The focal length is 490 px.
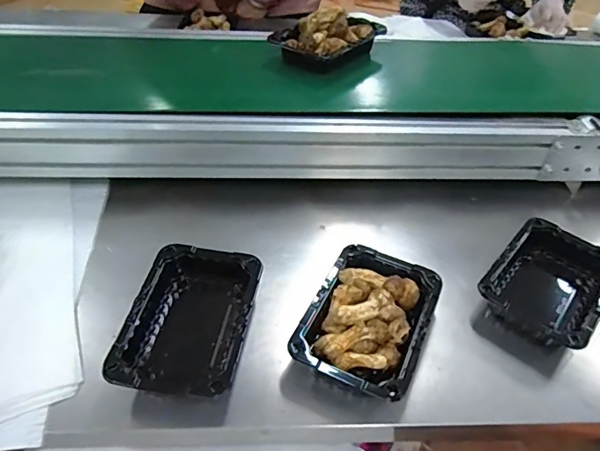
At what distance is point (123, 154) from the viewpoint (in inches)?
26.93

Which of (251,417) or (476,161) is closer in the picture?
(251,417)

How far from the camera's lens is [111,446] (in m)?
0.480

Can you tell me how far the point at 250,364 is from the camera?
20.84 inches

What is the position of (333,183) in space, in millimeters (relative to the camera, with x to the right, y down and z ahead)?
(52, -66, 760)

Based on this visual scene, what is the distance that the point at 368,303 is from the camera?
53.6 centimetres

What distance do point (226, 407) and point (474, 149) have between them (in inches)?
19.48

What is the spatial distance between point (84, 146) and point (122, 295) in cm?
22.2

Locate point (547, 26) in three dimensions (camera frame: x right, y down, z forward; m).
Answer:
(0.646, -0.518, 1.266)

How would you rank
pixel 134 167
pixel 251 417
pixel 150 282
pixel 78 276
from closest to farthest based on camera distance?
pixel 251 417 → pixel 150 282 → pixel 78 276 → pixel 134 167

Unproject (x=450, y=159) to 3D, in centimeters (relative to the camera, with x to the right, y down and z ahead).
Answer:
(22.4, -9.8, 72.5)

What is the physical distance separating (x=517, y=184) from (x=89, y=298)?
2.140 ft

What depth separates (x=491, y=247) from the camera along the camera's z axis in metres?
0.723

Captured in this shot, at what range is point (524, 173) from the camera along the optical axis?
2.432 feet

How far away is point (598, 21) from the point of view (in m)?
1.307

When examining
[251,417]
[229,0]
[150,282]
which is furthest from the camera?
[229,0]

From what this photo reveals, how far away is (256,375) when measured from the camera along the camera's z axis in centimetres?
51.8

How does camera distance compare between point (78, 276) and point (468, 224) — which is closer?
point (78, 276)

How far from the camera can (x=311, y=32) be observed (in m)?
0.791

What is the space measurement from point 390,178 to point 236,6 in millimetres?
861

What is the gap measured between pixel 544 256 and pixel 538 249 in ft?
0.039

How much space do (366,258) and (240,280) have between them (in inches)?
6.23
